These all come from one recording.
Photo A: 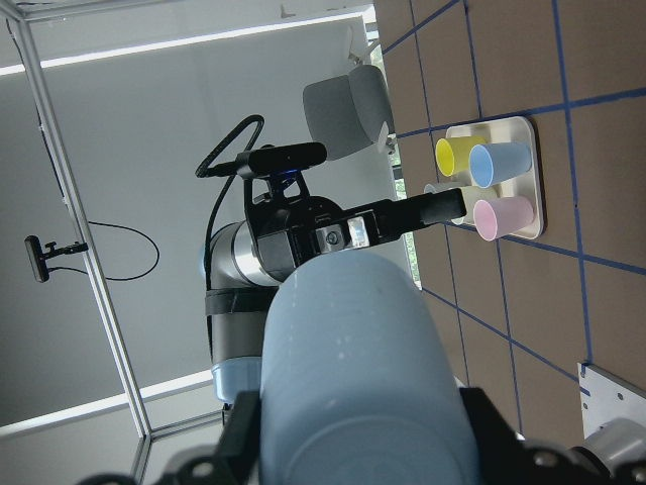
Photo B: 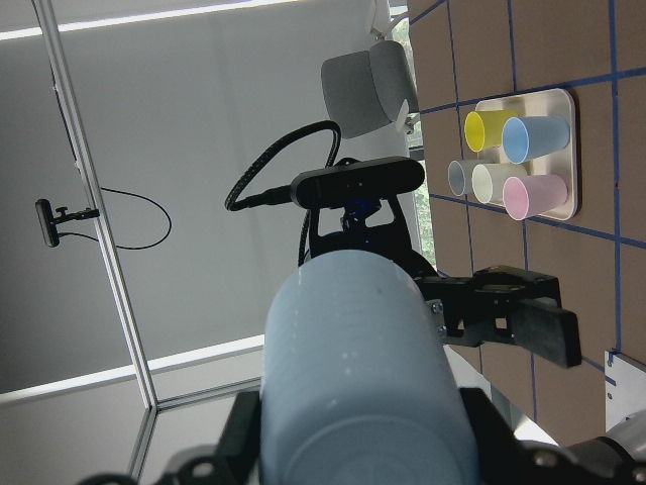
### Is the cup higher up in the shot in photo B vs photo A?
Yes.

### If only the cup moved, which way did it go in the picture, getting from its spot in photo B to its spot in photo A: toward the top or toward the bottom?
Toward the bottom.

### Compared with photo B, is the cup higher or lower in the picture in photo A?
Lower.

